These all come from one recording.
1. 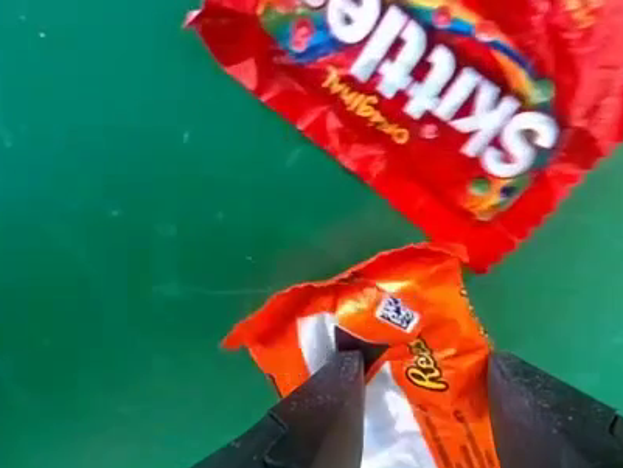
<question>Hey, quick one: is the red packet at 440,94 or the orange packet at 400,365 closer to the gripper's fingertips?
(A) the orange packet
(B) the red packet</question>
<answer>(A) the orange packet</answer>
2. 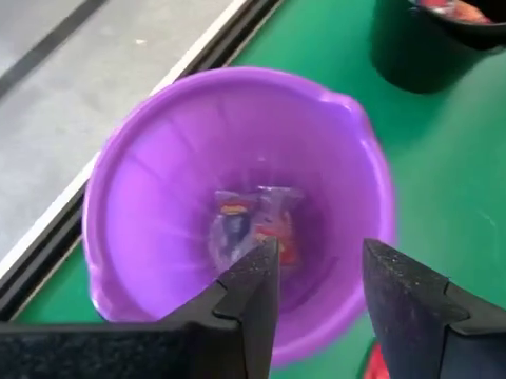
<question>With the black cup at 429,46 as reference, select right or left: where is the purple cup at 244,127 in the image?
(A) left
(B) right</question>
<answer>(A) left</answer>
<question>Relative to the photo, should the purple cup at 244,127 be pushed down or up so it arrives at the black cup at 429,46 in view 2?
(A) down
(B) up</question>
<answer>(B) up</answer>
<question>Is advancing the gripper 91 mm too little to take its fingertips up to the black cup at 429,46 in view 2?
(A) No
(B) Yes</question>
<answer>(B) Yes</answer>
